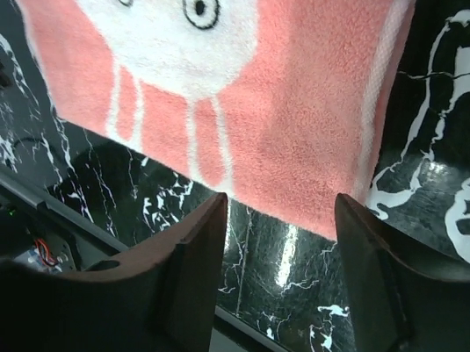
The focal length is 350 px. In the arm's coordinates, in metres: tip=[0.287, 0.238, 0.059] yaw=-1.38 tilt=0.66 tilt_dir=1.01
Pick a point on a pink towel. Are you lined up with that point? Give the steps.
Pink towel: at (241, 67)
Where the gripper would land if lowered straight down: (306, 176)
Error right in the image ≈ -0.032 m
Error up in the image ≈ 0.051 m
Image right, in the arm's axes = (cos(yaw), sin(yaw)) = (cos(-1.38), sin(-1.38)) = (0.190, -0.982)
Image up, in the arm's axes = (-sin(yaw), cos(yaw)) = (0.982, 0.190)
Move = error right × image right + error up × image up = -0.032 × (0.190, -0.982) + 0.051 × (0.982, 0.190) = (0.044, 0.041) m
Goal = tip + move = (0.287, 0.238) + (0.044, 0.041) = (0.331, 0.279) m
Length of the move = √(0.044² + 0.041²) = 0.060 m
Lined up (within 0.02 m)? 0.060 ≥ 0.02, so no
